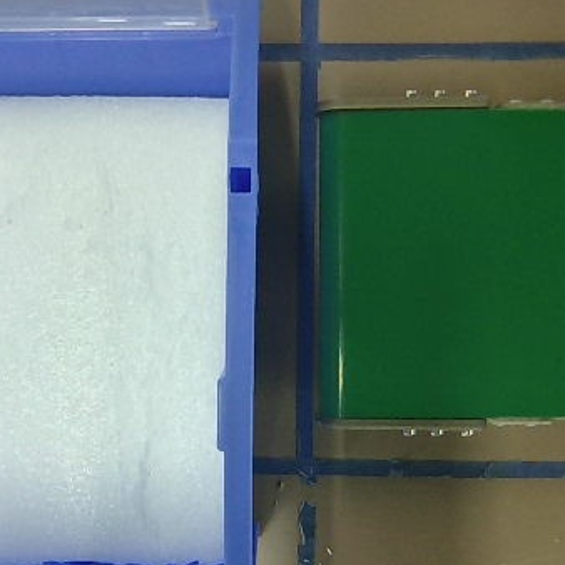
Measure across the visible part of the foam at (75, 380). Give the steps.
True size ~ 25.2 cm
Edges: (75, 97), (75, 559)
Size in pixels = 559 - 97 = 462 px
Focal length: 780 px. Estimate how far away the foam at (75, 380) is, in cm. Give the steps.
Distance from the camera = focal length * true size / size in pixels = 780 * 25.2 / 462 = 42.5 cm
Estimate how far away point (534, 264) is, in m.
0.371
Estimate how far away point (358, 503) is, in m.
0.454
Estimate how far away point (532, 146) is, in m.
0.368
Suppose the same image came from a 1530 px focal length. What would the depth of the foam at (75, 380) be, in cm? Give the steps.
Distance from the camera = focal length * true size / size in pixels = 1530 * 25.2 / 462 = 83.5 cm
